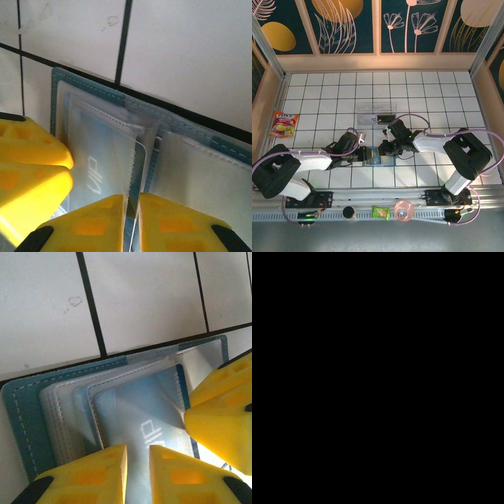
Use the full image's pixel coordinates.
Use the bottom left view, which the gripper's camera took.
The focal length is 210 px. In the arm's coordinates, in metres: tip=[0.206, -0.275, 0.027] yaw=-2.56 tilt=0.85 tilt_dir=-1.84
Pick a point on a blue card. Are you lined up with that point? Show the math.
Blue card: at (140, 417)
Spot straight below the gripper: (129, 452)
Offset right in the picture ≈ 0.006 m
Offset up in the picture ≈ 0.016 m
Picture right, in the arm's axes = (cos(yaw), sin(yaw)) = (cos(-2.56), sin(-2.56)) = (-0.836, -0.549)
Picture up, in the arm's axes = (-sin(yaw), cos(yaw)) = (0.549, -0.836)
Move = offset right · picture right + offset up · picture up = 0.006 · (-0.836, -0.549) + 0.016 · (0.549, -0.836) = (0.004, -0.017) m
Target = tip + move = (0.206, -0.275) + (0.004, -0.017) = (0.210, -0.292) m
Length of the move = √(0.004² + (-0.017)²) = 0.017 m
Lined up (within 0.02 m)? 0.017 < 0.02, so yes
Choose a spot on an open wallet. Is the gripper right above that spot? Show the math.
Open wallet: at (20, 415)
Spot straight below the gripper: (129, 452)
Offset right in the picture ≈ -0.045 m
Offset up in the picture ≈ 0.020 m
Picture right, in the arm's axes = (cos(yaw), sin(yaw)) = (cos(-2.56), sin(-2.56)) = (-0.836, -0.549)
Picture up, in the arm's axes = (-sin(yaw), cos(yaw)) = (0.549, -0.836)
Move = offset right · picture right + offset up · picture up = -0.045 · (-0.836, -0.549) + 0.020 · (0.549, -0.836) = (0.049, 0.008) m
Target = tip + move = (0.206, -0.275) + (0.049, 0.008) = (0.255, -0.267) m
Length of the move = √(0.049² + 0.008²) = 0.050 m
Lined up (within 0.02 m)? 0.050 ≥ 0.02, so no
